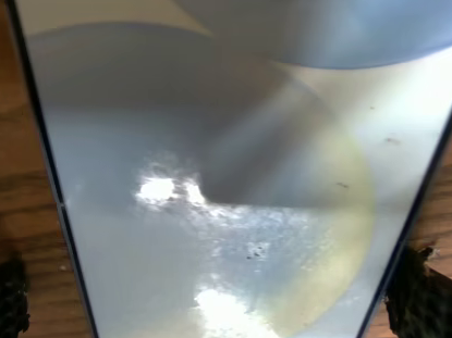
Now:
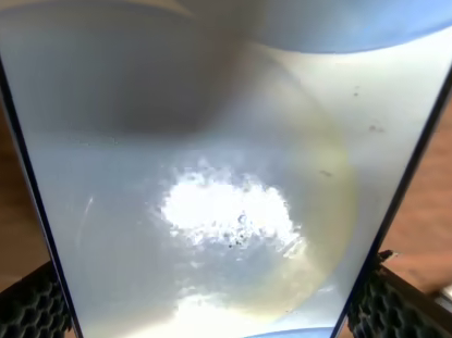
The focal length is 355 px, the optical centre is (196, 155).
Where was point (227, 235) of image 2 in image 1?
moved
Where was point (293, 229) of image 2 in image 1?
moved
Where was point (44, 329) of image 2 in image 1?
on the gripper
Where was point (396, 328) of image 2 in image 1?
on the gripper
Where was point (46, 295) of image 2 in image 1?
on the gripper
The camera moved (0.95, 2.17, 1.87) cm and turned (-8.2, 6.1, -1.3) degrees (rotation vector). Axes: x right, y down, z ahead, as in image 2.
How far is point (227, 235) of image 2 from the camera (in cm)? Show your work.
In image 1: it moved, so can't triangulate
Depth ≈ 7.7 cm
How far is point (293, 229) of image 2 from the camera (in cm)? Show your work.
In image 1: it moved, so can't triangulate
Depth ≈ 7.7 cm
